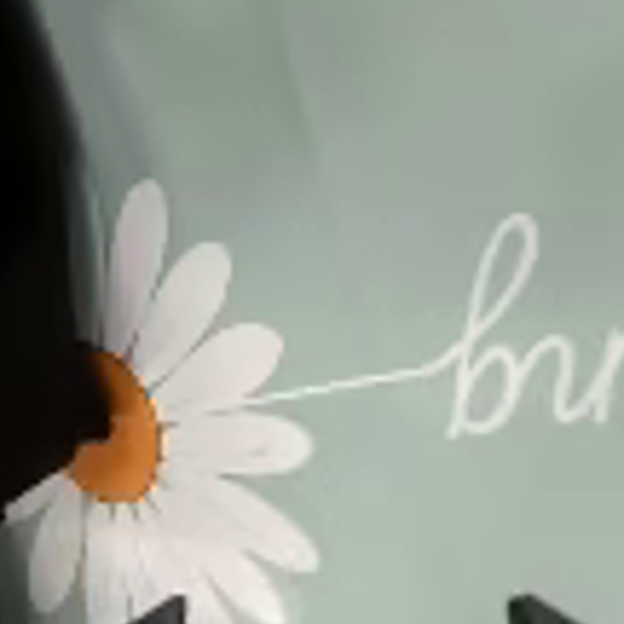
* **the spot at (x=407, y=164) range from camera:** 0.24 meters
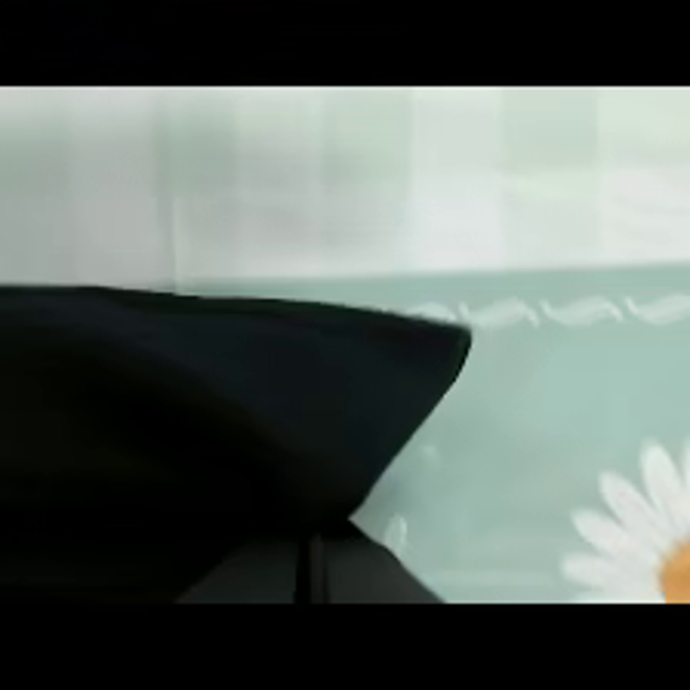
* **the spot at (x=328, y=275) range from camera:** 0.34 meters
